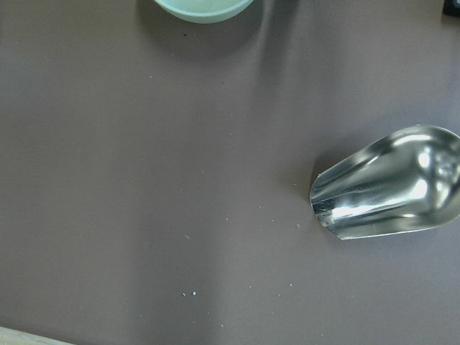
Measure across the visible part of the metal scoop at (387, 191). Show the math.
True span ~ 9.3 cm
Opposite edges: (381, 139), (393, 233)
Span in pixels = sqrt((393 - 381)**2 + (233 - 139)**2) = 95 px
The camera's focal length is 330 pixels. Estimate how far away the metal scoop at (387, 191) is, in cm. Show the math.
Distance from the camera = focal length * true span / span in pixels = 330 * 9.3 / 95 = 32.3 cm
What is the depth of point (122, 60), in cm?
35.6
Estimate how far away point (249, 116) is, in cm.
35.1
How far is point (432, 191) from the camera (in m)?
0.314
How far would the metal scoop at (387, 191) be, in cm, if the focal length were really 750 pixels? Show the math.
Distance from the camera = focal length * true span / span in pixels = 750 * 9.3 / 95 = 73.4 cm
